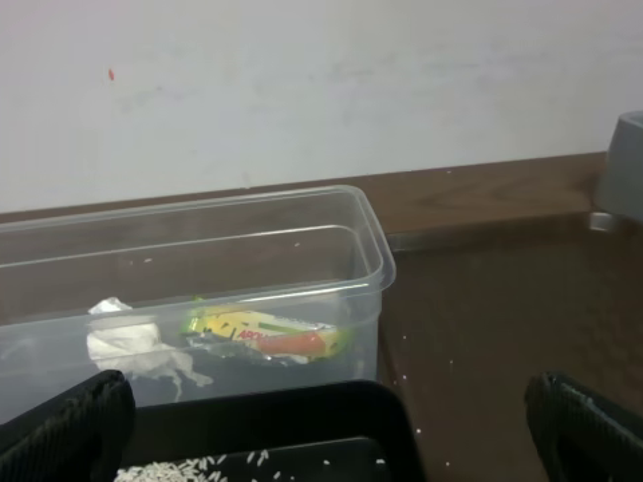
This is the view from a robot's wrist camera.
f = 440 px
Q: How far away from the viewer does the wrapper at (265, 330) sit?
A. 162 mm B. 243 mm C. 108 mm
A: B
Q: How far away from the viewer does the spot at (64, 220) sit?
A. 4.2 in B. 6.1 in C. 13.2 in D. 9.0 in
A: C
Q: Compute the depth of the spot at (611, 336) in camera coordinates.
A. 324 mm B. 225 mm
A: A
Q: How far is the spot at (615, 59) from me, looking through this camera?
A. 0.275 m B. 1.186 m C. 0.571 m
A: C
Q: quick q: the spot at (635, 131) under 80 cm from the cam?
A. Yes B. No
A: A
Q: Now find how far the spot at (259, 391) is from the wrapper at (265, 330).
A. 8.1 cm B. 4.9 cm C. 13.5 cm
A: B
